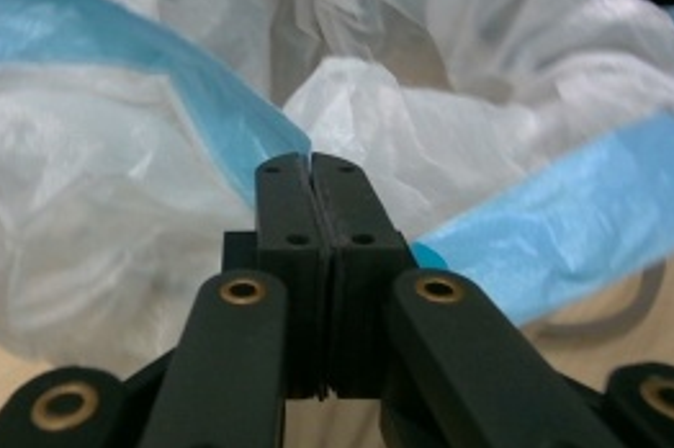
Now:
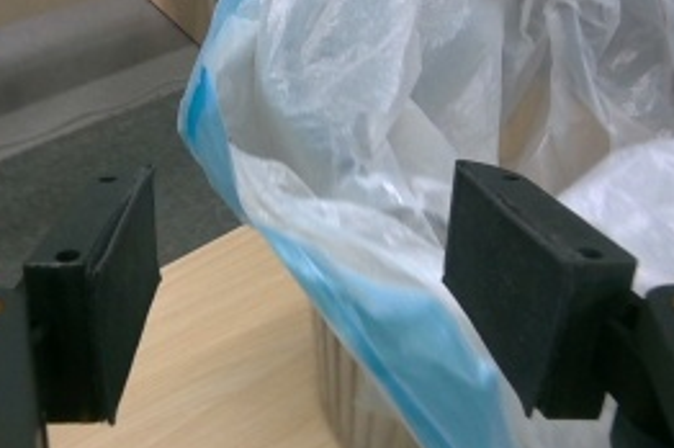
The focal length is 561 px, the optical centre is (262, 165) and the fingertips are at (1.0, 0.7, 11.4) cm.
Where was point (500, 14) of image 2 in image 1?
[271, 6]
